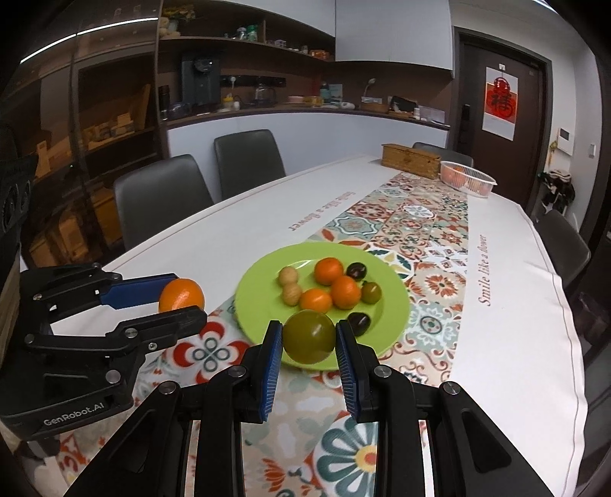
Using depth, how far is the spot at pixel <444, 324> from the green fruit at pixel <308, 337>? Looks like 24.8 centimeters.
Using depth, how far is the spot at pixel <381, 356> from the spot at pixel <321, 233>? Looks like 27.5 centimeters.
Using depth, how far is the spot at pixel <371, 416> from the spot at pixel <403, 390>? Looks like 1.4 centimeters.
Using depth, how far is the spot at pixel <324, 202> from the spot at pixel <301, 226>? Looks like 14.7 centimeters.
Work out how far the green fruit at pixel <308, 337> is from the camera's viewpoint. I'd estimate 10.9 centimeters.
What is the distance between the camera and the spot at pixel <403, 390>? 6.5 centimeters, roughly.
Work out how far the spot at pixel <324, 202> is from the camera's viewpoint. I'd say 58.7 centimeters.
